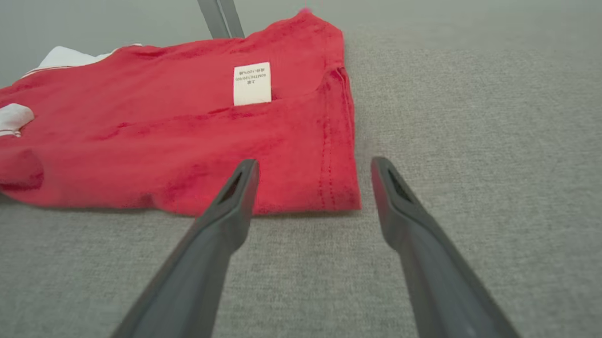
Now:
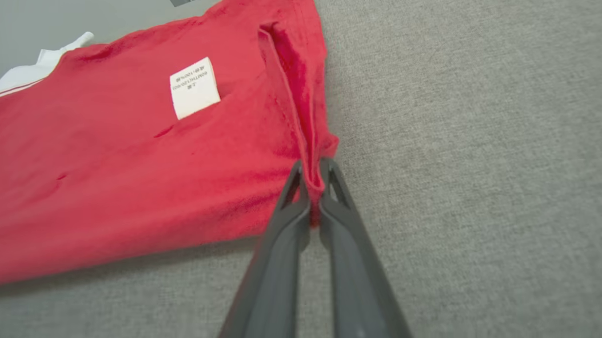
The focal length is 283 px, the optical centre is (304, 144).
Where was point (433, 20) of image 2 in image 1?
[545, 123]
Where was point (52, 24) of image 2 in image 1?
[88, 33]
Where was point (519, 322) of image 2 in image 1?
out of view
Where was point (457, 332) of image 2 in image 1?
out of view
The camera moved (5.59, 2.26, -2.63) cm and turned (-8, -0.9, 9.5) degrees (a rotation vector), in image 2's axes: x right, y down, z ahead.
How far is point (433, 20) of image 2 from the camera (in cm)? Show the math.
Same point in image 1: (545, 123)
Lens distortion: small
Corrected for the turn = (545, 123) rotated by (8, 0.9, -9.5) degrees = (550, 40)
Disparity in x = 550 - 433 = 117 px
Pixels from centre = 550 - 304 = 246 px
Depth = (focal length * move right - pixels from centre * move ahead) / disparity = (283 * 5.59 - 246 * (-2.63)) / 117 = (1581.97 - (-646.98)) / 117 = 2228.95 / 117 = 19.1 cm
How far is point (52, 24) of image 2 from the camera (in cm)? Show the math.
Same point in image 1: (88, 33)
Lens distortion: too large to triangulate
Depth by eye: about 67.3 cm
